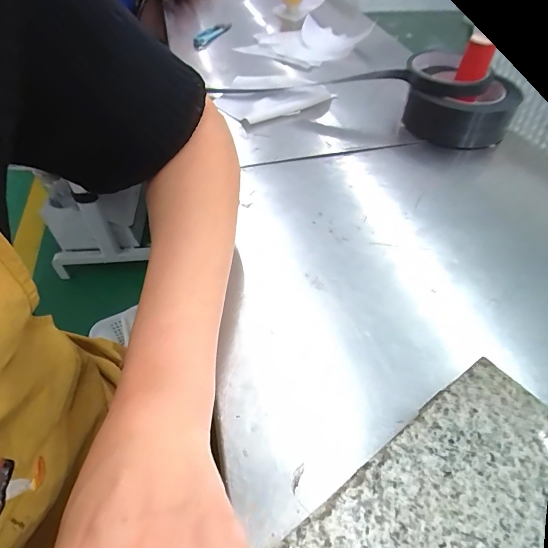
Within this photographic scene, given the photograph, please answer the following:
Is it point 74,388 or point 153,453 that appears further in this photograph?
point 74,388

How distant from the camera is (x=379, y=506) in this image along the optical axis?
17.9 cm

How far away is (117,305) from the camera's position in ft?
4.115

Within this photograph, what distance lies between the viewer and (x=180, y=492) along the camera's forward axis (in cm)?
14.3

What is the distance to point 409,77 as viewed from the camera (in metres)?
0.446

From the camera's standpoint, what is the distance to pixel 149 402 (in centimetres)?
16.6

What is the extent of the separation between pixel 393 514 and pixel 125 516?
12.5cm

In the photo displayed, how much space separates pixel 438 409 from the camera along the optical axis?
209mm

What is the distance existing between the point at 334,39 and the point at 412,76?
0.968ft

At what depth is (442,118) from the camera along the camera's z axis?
0.423 m

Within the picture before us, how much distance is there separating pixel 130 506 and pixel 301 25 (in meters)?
0.802

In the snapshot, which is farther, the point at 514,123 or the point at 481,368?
the point at 514,123

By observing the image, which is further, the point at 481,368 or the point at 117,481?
the point at 481,368

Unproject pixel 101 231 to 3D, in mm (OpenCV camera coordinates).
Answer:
(-565, -139, 1189)

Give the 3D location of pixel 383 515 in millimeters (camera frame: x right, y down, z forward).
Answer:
(53, 118, 177)

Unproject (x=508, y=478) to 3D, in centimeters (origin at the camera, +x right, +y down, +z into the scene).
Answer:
(12.1, 10.5, 18.7)

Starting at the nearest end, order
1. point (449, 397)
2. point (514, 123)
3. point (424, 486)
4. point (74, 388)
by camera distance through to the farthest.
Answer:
point (424, 486)
point (449, 397)
point (74, 388)
point (514, 123)

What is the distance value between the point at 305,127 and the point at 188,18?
569mm

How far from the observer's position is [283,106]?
1.558 feet

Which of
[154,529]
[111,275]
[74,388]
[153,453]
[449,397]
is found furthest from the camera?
[111,275]

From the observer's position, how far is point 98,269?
1.238 metres

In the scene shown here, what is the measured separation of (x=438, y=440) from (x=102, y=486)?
16.7cm
